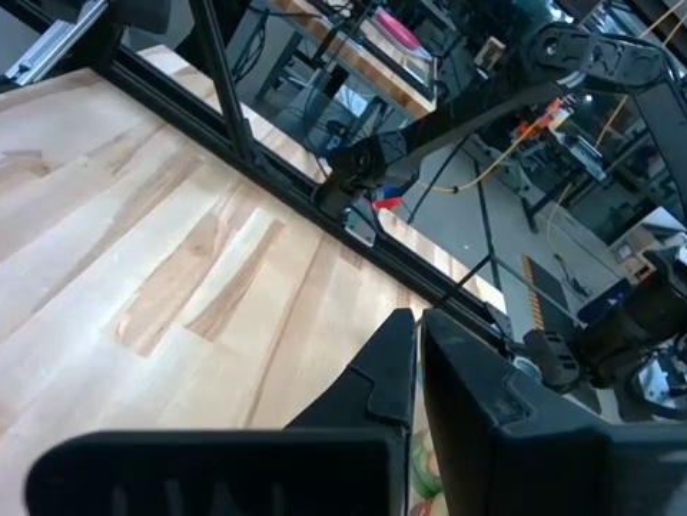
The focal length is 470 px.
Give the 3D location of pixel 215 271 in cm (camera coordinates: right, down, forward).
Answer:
(-13.8, 1.5, 51.9)

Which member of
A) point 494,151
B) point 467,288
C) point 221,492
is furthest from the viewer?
point 494,151

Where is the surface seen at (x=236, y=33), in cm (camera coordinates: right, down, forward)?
(-35.5, -75.3, 159.4)

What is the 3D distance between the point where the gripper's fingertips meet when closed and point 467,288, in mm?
735

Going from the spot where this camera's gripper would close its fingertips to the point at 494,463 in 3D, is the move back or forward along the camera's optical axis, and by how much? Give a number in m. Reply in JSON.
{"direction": "back", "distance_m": 0.051}

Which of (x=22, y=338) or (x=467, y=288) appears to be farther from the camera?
(x=467, y=288)

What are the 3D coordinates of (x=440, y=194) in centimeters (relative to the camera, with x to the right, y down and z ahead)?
(76.2, -50.0, 361.4)

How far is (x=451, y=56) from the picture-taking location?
13.565 ft

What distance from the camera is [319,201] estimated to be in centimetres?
69.4

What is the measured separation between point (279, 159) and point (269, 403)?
1.317 ft

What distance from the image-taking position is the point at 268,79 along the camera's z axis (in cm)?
256.7

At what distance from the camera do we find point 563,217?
15.576ft

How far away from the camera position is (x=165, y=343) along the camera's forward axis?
42.5 centimetres

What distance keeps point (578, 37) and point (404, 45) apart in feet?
5.116

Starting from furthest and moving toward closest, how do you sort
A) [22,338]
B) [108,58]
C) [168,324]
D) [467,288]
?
[467,288]
[108,58]
[168,324]
[22,338]

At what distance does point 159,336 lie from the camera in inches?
16.82

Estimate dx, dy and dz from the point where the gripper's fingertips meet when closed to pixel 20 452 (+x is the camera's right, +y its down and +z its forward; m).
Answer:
(-0.225, 0.106, 0.206)

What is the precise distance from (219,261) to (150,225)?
79 mm

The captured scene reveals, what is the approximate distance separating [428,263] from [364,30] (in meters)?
1.162

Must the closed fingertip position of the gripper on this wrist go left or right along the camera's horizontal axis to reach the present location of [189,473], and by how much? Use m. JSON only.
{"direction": "left", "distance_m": 0.031}

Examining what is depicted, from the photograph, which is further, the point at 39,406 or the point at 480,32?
the point at 480,32

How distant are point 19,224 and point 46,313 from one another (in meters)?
0.094

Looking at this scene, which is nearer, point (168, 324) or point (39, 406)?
point (39, 406)

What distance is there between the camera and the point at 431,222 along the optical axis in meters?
3.124

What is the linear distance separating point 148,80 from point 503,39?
4057mm

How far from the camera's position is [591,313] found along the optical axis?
3.329m

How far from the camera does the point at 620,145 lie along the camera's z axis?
422.0cm
